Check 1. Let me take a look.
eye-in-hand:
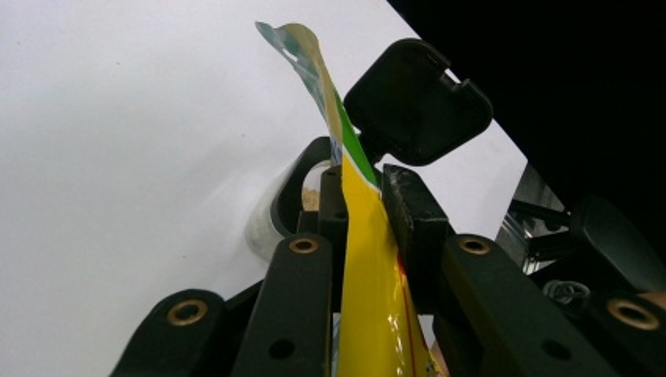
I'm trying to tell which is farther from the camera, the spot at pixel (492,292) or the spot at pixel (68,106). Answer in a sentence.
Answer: It would be the spot at pixel (68,106).
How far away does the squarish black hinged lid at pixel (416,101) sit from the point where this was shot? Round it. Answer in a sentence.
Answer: I'd estimate 0.20 m.
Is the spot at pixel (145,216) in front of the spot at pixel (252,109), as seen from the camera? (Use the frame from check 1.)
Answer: yes
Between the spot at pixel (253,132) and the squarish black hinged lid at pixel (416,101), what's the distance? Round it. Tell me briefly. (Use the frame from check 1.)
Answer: roughly 0.15 m
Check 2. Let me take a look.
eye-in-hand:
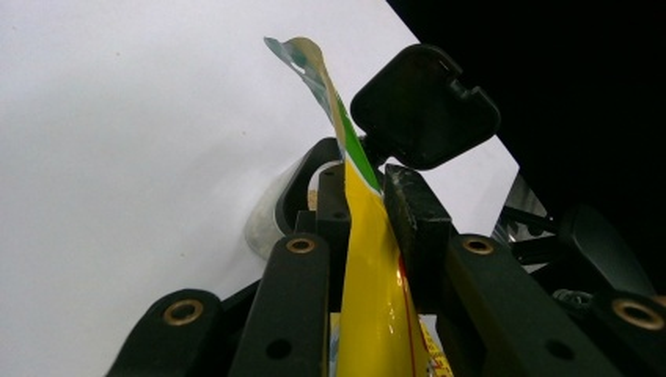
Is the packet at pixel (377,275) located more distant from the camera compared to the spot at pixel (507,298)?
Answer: yes
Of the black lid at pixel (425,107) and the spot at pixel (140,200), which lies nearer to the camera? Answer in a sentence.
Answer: It looks like the black lid at pixel (425,107) is nearer.
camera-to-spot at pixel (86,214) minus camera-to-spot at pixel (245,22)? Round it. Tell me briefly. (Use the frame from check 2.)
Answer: Around -0.10 m, I think.
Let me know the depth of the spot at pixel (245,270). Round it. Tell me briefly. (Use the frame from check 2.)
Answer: Roughly 0.25 m from the viewpoint.
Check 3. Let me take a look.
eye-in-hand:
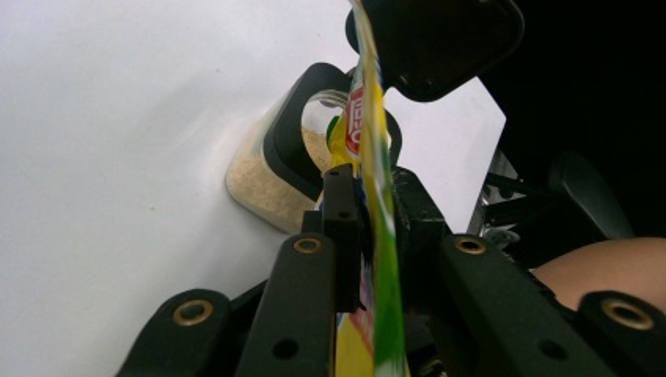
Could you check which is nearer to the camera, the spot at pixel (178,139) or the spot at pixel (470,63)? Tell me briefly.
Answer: the spot at pixel (470,63)
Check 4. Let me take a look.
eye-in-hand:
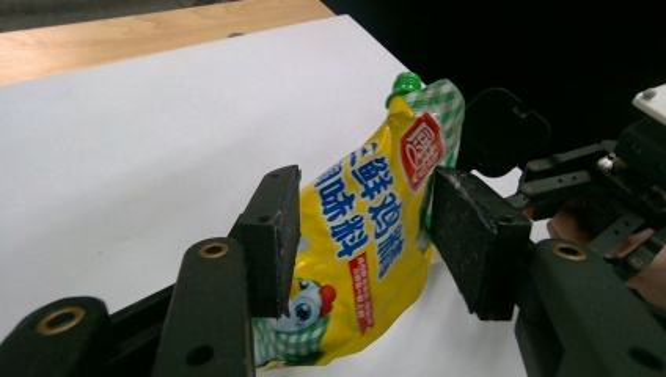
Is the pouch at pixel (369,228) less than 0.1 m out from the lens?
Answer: no
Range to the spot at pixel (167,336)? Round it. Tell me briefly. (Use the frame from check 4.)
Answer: 0.05 m.
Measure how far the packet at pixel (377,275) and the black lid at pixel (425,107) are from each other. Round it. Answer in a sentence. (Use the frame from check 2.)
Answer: The distance is about 0.14 m.
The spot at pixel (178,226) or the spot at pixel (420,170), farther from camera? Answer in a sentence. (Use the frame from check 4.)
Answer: The farther one is the spot at pixel (178,226).
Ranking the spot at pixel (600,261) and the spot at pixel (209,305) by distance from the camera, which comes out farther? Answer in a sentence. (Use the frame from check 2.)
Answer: The spot at pixel (600,261) sits farther back.
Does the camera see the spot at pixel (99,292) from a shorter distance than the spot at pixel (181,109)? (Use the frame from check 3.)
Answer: yes
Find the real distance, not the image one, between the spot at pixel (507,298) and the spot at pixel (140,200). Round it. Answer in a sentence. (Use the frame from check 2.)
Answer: The distance is about 0.24 m.
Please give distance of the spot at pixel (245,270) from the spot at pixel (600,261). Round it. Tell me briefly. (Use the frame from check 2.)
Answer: About 0.38 m, straight-line.
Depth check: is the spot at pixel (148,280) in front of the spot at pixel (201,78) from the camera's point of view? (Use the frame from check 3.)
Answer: yes
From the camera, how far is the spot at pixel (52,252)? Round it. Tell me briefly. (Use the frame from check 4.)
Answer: Maybe 0.22 m.
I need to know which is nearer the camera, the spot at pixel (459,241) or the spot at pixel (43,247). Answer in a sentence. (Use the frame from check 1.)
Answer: The spot at pixel (459,241) is closest.
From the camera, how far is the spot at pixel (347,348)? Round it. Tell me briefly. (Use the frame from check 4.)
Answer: Looks like 0.16 m.
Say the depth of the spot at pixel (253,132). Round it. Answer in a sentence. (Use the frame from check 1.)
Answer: The depth is 0.29 m.
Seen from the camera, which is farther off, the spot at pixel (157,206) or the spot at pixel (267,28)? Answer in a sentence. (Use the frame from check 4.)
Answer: It's the spot at pixel (267,28).
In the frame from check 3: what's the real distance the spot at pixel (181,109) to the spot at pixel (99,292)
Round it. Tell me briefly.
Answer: 0.12 m or so.
